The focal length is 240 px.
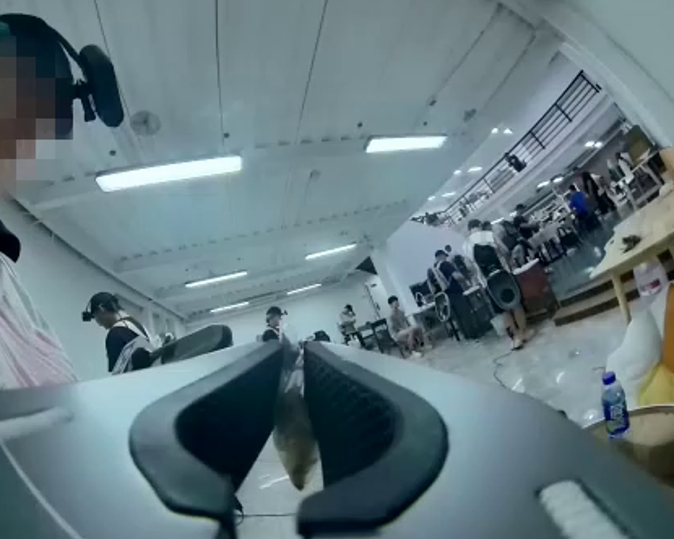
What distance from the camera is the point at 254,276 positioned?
4829 mm

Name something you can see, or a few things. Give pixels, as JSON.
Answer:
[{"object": "tea bag", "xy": [296, 442]}, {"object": "thin string", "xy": [270, 515]}]

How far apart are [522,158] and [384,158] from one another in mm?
5960

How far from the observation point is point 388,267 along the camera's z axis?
18.859 feet

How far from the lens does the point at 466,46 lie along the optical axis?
1.770 m

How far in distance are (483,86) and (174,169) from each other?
12.007 ft

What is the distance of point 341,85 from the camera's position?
1.787 meters

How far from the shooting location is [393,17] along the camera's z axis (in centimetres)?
130.2

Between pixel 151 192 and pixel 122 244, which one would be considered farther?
pixel 122 244

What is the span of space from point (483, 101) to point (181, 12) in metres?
3.658

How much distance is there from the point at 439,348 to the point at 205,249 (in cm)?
458.3

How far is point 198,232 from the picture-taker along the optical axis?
3.193m

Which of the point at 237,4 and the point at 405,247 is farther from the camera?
the point at 405,247

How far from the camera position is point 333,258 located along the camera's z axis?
5475mm

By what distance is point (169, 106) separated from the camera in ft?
4.296

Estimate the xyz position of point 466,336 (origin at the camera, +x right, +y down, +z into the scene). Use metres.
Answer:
(2.306, 1.237, 4.275)

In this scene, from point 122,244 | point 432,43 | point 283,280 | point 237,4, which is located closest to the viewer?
point 237,4

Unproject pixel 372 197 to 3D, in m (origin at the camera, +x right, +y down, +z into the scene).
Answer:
(0.648, -1.246, 4.190)
